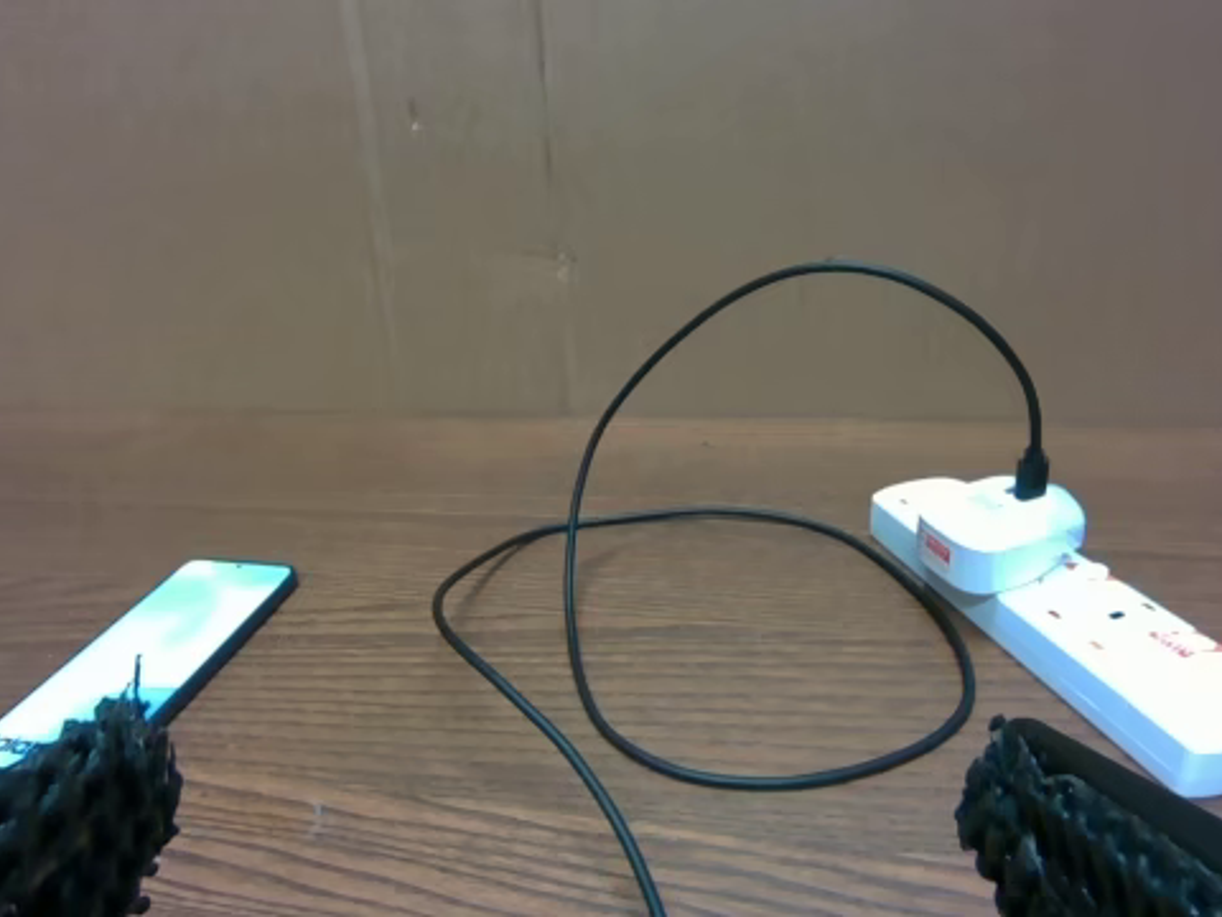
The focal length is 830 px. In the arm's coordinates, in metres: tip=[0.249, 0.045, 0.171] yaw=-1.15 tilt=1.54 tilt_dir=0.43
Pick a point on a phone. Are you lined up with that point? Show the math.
Phone: at (187, 625)
Spot straight below the gripper: below the image
Error right in the image ~ -0.225 m
Error up in the image ~ 0.269 m
Image right, in the arm's axes = (cos(yaw), sin(yaw)) = (cos(-1.15), sin(-1.15)) = (0.408, -0.913)
Image up, in the arm's axes = (-sin(yaw), cos(yaw)) = (0.913, 0.408)
Move = error right * image right + error up * image up = -0.225 * (0.408, -0.913) + 0.269 * (0.913, 0.408) = (0.154, 0.315) m
Target = tip + move = (0.249, 0.045) + (0.154, 0.315) = (0.403, 0.360) m
Distance to move = sqrt(0.154**2 + 0.315**2) = 0.351 m
Lined up (within 0.02 m)? 0.351 >= 0.02, so no
